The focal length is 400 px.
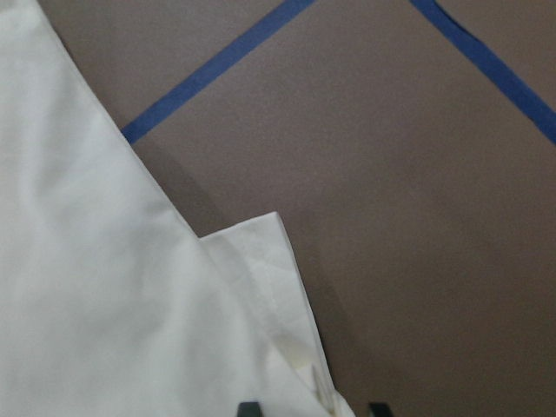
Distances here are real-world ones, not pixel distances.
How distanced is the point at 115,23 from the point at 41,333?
15.5cm

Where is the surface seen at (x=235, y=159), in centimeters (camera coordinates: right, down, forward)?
(-2.0, -2.2, 18.7)

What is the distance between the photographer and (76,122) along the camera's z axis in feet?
0.611

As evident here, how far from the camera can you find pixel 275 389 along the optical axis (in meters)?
0.157

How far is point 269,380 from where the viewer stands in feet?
0.518

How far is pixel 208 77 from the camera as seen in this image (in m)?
0.196

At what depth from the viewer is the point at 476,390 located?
15.7 centimetres

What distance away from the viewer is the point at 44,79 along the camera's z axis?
0.629ft

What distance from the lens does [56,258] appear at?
0.572 feet

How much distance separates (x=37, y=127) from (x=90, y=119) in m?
0.024

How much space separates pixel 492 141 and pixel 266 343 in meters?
0.128

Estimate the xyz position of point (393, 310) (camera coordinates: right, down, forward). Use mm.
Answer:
(47, 43, 166)

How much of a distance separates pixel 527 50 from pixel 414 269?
0.109 meters

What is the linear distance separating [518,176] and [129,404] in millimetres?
187

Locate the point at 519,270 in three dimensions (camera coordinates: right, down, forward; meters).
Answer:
(0.097, 0.026, 0.162)

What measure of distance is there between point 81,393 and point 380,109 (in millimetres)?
177

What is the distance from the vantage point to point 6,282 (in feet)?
0.575

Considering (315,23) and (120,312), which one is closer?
(120,312)

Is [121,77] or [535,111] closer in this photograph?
[535,111]

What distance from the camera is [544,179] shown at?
167mm
